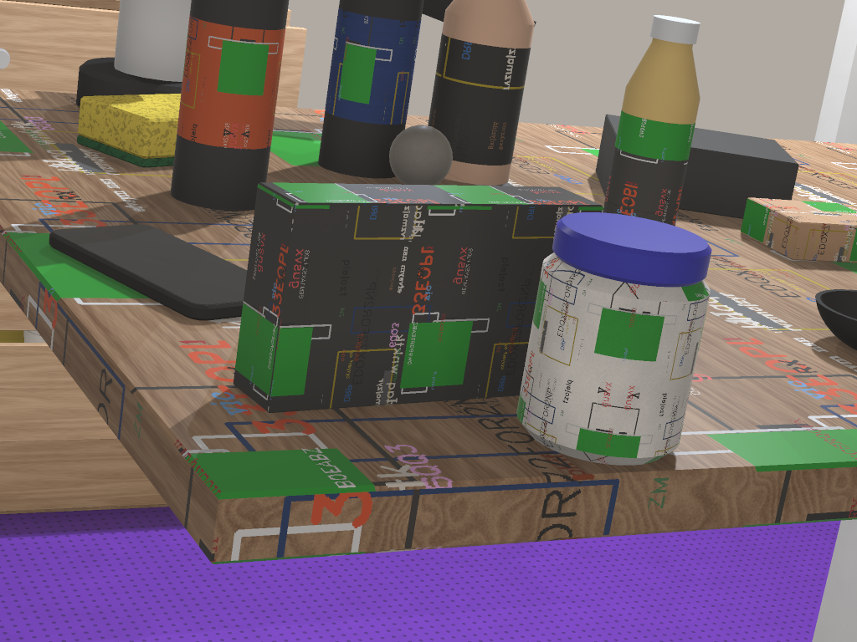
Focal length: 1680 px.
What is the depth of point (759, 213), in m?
1.202
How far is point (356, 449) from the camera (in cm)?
69.6
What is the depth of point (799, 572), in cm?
276.1
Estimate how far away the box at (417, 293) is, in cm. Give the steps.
True size ≈ 9.8 cm
Edges: (416, 402), (420, 184)
Size in pixels = √((420 − 416)² + (402 − 184)²) = 218 px
Depth = focal length × true size ÷ size in pixels = 1680 × 9.8 ÷ 218 = 75.5 cm
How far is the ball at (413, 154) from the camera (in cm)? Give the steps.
True size ≈ 4.4 cm
Edges: (389, 154), (452, 154)
Size in pixels = 452 − 389 = 63 px
Depth = focal length × true size ÷ size in pixels = 1680 × 4.4 ÷ 63 = 117.3 cm
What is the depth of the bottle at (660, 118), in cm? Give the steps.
True size ≈ 4.7 cm
Edges: (621, 111), (694, 125)
Size in pixels = √((694 − 621)² + (125 − 111)²) = 74 px
Depth = focal length × true size ÷ size in pixels = 1680 × 4.7 ÷ 74 = 106.7 cm
